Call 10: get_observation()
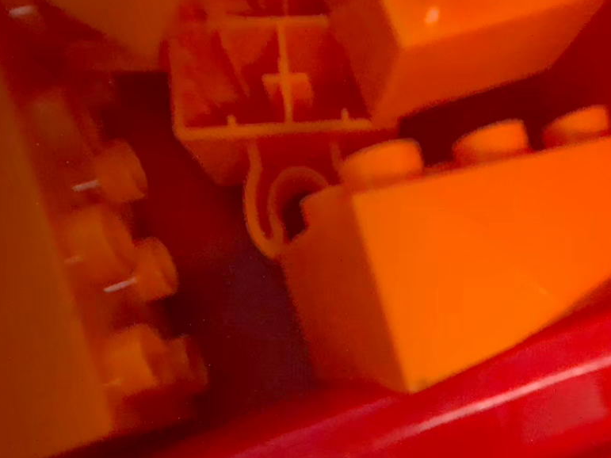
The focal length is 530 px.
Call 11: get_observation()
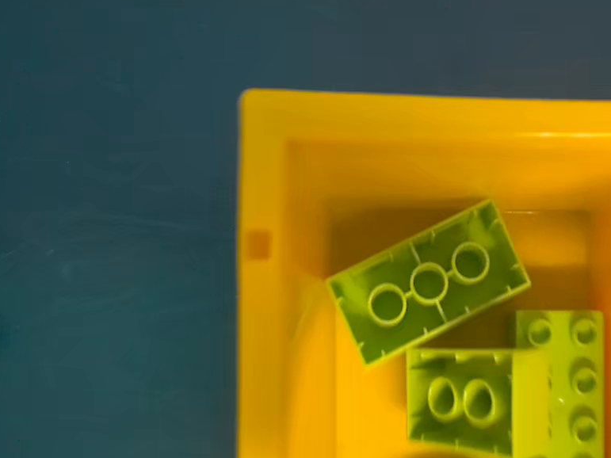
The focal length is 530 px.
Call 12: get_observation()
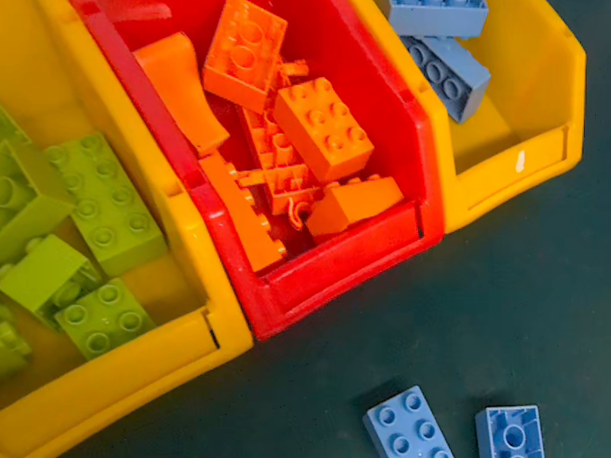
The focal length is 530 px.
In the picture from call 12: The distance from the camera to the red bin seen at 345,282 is 28.1 centimeters.
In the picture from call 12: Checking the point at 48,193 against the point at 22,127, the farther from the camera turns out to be the point at 22,127.
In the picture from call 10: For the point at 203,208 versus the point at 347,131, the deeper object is the point at 203,208.
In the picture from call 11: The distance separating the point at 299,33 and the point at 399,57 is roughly 3.9 centimeters.
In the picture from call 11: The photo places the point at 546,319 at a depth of 17.0 centimeters.
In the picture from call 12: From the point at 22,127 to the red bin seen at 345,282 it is 18.2 centimeters.
